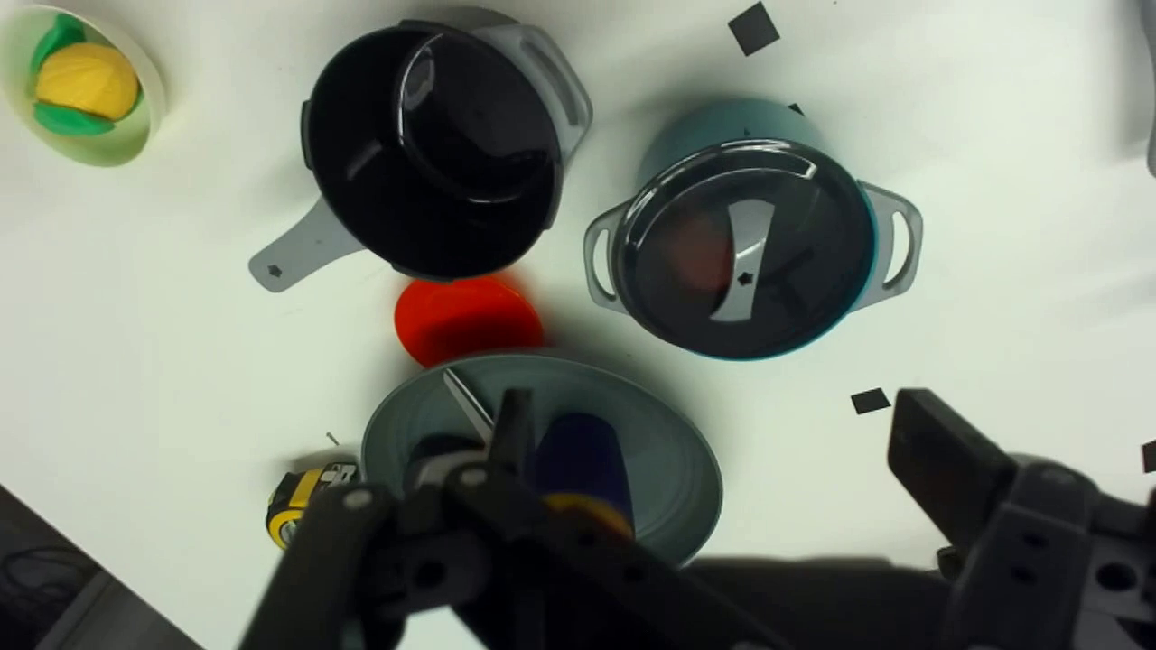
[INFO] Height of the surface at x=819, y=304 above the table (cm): 8.4
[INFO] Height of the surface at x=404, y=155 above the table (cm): 1.9
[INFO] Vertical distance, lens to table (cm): 36.2
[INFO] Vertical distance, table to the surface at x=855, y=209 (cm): 8.4
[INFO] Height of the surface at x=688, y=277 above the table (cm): 8.5
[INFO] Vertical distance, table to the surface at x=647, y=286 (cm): 8.6
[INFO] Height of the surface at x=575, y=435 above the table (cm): 4.0
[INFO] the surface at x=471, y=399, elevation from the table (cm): 2.6
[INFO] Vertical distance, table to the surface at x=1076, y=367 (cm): 0.0
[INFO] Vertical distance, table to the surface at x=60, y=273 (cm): 0.0
